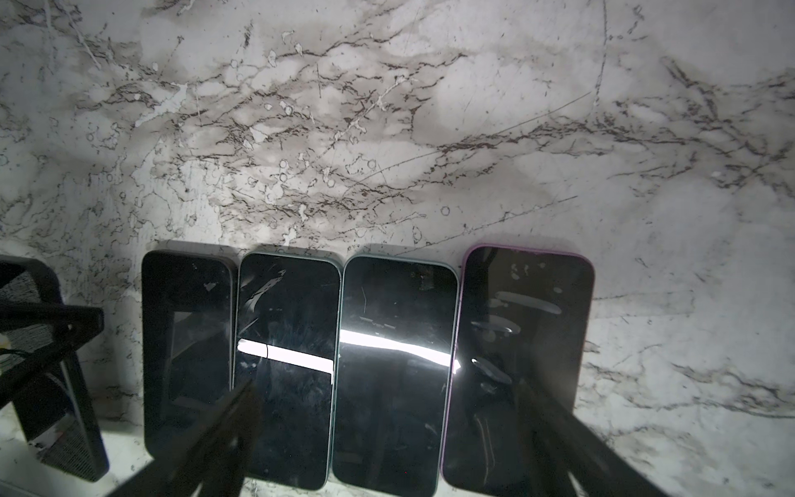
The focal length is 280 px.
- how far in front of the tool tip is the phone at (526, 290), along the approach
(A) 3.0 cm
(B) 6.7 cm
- (B) 6.7 cm
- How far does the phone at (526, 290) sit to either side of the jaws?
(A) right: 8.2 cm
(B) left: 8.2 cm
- (A) right: 8.2 cm
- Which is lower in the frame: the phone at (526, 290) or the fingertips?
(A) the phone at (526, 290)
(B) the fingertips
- (B) the fingertips
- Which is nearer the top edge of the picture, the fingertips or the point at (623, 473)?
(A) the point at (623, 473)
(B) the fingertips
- (B) the fingertips
